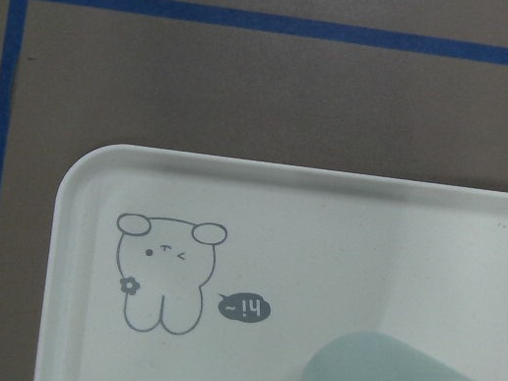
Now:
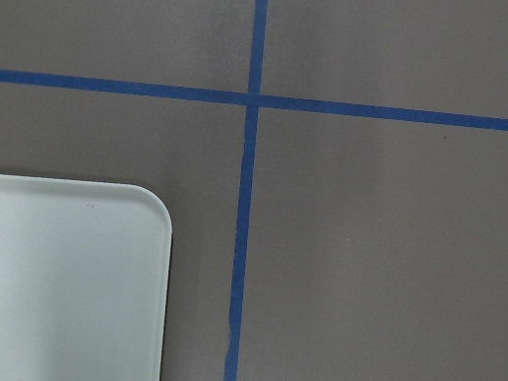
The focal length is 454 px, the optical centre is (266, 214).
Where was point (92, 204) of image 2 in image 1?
[503, 223]
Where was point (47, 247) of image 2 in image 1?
[443, 281]
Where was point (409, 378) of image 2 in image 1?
out of view
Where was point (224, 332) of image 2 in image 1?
out of view
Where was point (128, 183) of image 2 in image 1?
out of view
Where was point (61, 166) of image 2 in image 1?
[460, 169]
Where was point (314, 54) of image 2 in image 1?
out of view
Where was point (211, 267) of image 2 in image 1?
out of view
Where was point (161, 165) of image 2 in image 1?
out of view
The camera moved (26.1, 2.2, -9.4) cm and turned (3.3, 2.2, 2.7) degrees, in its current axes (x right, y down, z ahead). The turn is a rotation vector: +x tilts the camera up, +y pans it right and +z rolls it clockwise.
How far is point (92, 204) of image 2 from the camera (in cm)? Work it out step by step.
Match in image 1: (503, 223)
Lens distortion: small
With the camera's turn undone = (503, 223) rotated by (-3.3, -2.2, -2.7) degrees = (482, 238)
Shift in x = 482 - 92 = 390 px
Pixels from centre = 482 - 266 = 216 px
Depth = (focal length * move right - pixels from centre * move ahead) / shift = (454 * 26.1 - 216 * (-9.4)) / 390 = (11849.4 - (-2030.4)) / 390 = 13879.8 / 390 = 35.6 cm
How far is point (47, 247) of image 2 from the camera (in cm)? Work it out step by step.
Match in image 1: (443, 281)
Lens distortion: small
With the camera's turn undone = (443, 281) rotated by (-3.3, -2.2, -2.7) degrees = (428, 299)
Shift in x = 428 - 47 = 381 px
Pixels from centre = 428 - 266 = 162 px
Depth = (focal length * move right - pixels from centre * move ahead) / shift = (454 * 26.1 - 162 * (-9.4)) / 381 = (11849.4 - (-1522.8)) / 381 = 13372.2 / 381 = 35.1 cm
